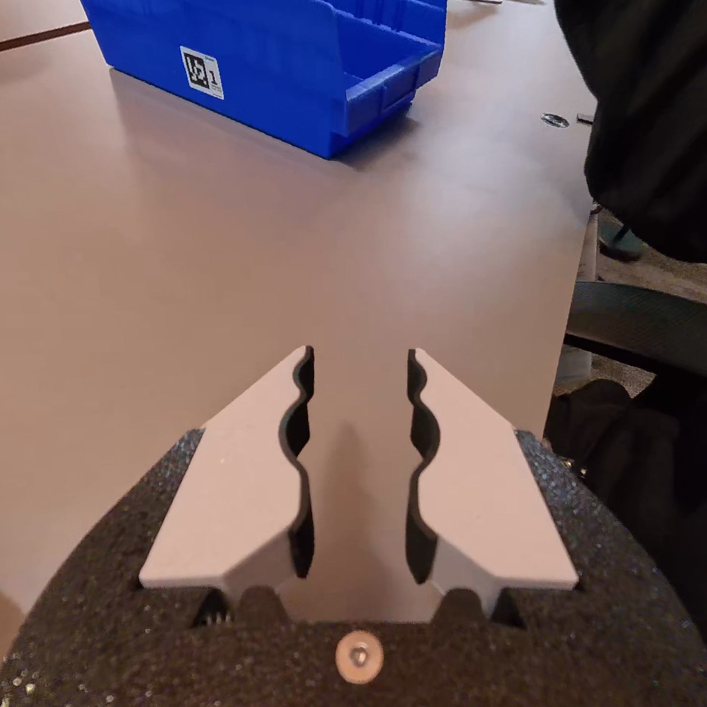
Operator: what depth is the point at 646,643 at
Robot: Depth: 50 millimeters.
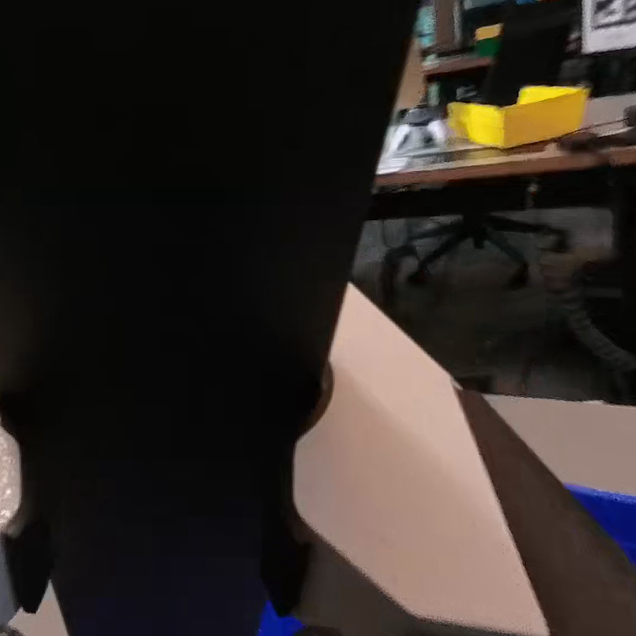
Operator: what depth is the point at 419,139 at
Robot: Depth: 1902 millimeters.
